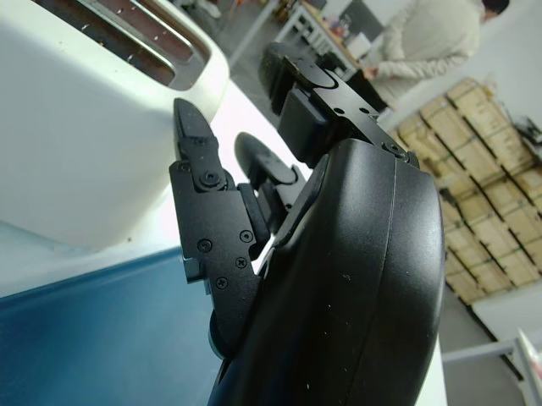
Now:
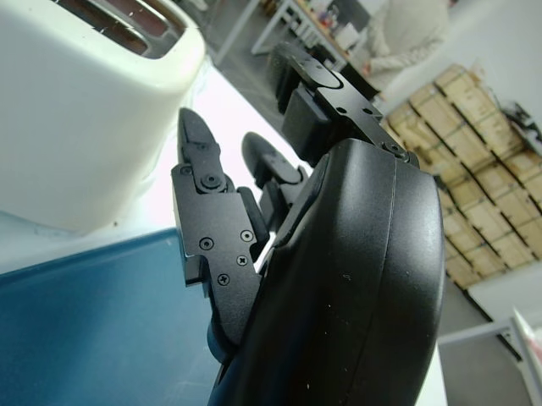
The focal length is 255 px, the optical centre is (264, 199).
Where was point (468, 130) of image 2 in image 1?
[479, 144]
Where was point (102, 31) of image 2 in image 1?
[128, 60]
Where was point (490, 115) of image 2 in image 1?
[502, 129]
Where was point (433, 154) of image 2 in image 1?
[442, 166]
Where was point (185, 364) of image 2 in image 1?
[194, 388]
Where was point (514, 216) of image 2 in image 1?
[522, 233]
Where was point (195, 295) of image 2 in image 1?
[205, 315]
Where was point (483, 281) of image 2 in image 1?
[487, 297]
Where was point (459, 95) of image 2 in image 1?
[470, 108]
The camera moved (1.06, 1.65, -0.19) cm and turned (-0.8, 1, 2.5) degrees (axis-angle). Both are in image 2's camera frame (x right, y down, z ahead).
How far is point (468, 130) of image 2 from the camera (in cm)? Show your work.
Same point in image 1: (479, 144)
Lens distortion: small
With the camera's turn undone = (479, 144) rotated by (0.8, -1, -2.5) degrees = (470, 132)
Disparity in x = 470 - 468 = 2 px, too small to triangulate
Depth ≈ 251.8 cm
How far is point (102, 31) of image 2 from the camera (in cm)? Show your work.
Same point in image 1: (128, 60)
Lens distortion: small
With the camera's turn undone = (128, 60) rotated by (0.8, -1, -2.5) degrees = (115, 60)
Disparity in y = 60 - 31 = 29 px
Pixels from centre = 60 - 199 = -139 px
Depth = (focal length × move down - pixels from centre × move ahead) / disparity = (255 × 1.65 - (-139) × (-0.19)) / 29 = (420.75 - 26.41) / 29 = 394.34 / 29 = 13.6 cm
